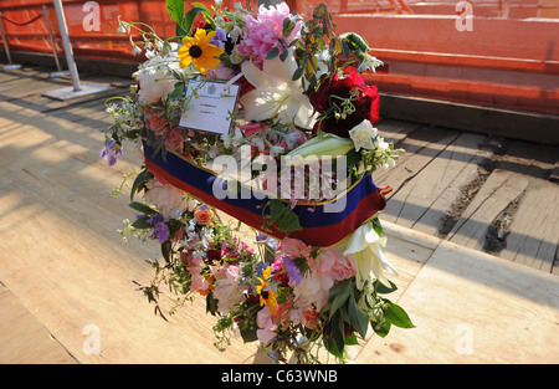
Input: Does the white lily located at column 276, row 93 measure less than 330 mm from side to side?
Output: Yes
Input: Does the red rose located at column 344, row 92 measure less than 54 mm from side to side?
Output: No
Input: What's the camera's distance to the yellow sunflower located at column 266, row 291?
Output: ~105.0 cm
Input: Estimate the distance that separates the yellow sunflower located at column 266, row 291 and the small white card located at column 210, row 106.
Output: ~35.1 cm
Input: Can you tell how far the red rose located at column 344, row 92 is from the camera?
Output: ~91.0 cm
